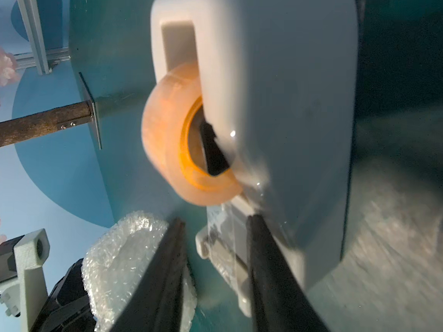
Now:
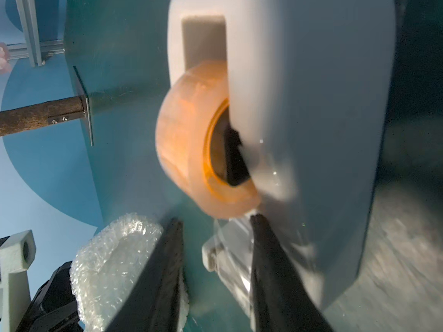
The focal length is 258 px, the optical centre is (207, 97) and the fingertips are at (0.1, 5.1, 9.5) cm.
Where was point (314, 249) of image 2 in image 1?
[291, 228]
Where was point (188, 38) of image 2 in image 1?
[167, 43]
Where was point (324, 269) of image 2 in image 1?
[303, 246]
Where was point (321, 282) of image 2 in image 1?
[302, 260]
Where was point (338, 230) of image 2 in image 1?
[315, 213]
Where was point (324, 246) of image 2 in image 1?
[301, 225]
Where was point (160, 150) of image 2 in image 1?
[145, 146]
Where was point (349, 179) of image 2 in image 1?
[321, 166]
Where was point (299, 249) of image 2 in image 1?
[277, 232]
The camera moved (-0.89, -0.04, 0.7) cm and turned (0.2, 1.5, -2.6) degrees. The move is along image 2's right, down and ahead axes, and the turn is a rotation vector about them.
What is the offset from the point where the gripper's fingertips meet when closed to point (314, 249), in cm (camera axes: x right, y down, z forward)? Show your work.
Match in image 1: (291, 228)
Lens distortion: small
Corrected for the turn = (291, 228) rotated by (-0.2, -1.5, 2.6) degrees = (278, 232)
Disparity in x = 278 - 314 = -36 px
Pixels from centre = 278 - 207 = 71 px
Depth = (focal length × move right - pixels from centre × move ahead) / disparity = (258 × (-0.89) - 71 × 0.7) / (-36) = (-229.62 - 49.7) / (-36) = -279.32 / (-36) = 7.8 cm
Right of the camera ≈ 3.2 cm
Down from the camera ≈ 4.3 cm
From the fingertips = (right, down, depth) - fingertips = (3.2, 4.3, 7.8) - (0.1, 5.1, 9.5) = (3.1, -0.8, -1.7) cm
Between the fingers? maybe
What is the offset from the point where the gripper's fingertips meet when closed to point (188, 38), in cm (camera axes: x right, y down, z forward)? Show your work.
Match in image 1: (167, 43)
Lens distortion: small
Corrected for the turn = (167, 43) rotated by (-0.2, -1.5, 2.6) degrees = (163, 42)
Disparity in x = 163 - 188 = -25 px
Pixels from centre = 163 - 207 = -44 px
Depth = (focal length × move right - pixels from centre × move ahead) / disparity = (258 × (-0.89) - (-44) × 0.7) / (-25) = (-229.62 - (-30.8)) / (-25) = -198.82 / (-25) = 8.0 cm
Right of the camera = (x - centre x) × depth / focal length = (188 - 207) × 8.0 / 258 = -0.6 cm
Down from the camera = (y - centre y) × depth / focal length = (38 - 97) × 8.0 / 258 = -1.8 cm
From the fingertips = (right, down, depth) - fingertips = (-0.6, -1.8, 8.0) - (0.1, 5.1, 9.5) = (-0.7, -6.9, -1.5) cm
Between the fingers? no
